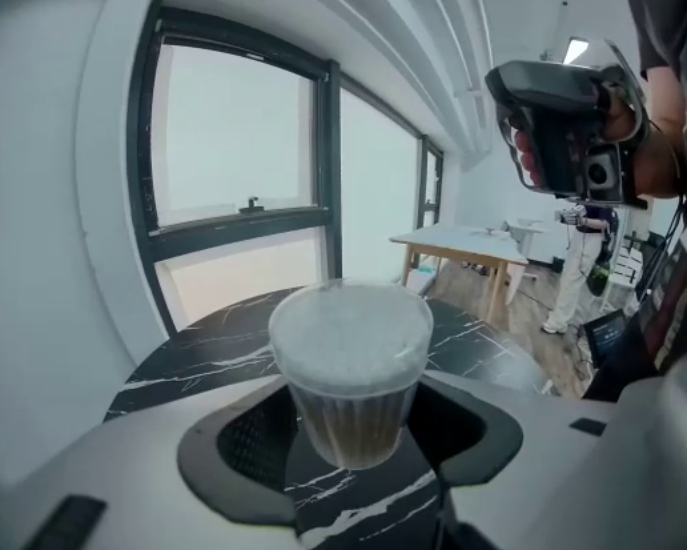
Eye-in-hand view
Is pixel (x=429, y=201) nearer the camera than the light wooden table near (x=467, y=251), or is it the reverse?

Looks like the light wooden table near (x=467, y=251).

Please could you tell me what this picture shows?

It shows a wide-angle view from a gripper at a clear cup over a dark marbled table in a bright room with large windows.

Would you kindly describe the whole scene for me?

A gripper is positioned around a clear cup with a brownish lower part and a pale top, above a round black table with white marbling. Dark-framed windows line the wall, and a table with wooden legs stands further back. On the right, a hand holds a dark device, and another person stands in the background.

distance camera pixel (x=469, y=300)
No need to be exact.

About 1.9 m.

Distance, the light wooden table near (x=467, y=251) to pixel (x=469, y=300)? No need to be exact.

I get 1.3 m.

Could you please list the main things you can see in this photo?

I can see a clear cup, a round dark marbled table, a light wooden table, dark-framed windows, gripper parts and people.

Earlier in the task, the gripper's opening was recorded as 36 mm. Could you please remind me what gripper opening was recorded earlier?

The gripper opening recorded earlier was 36 mm.

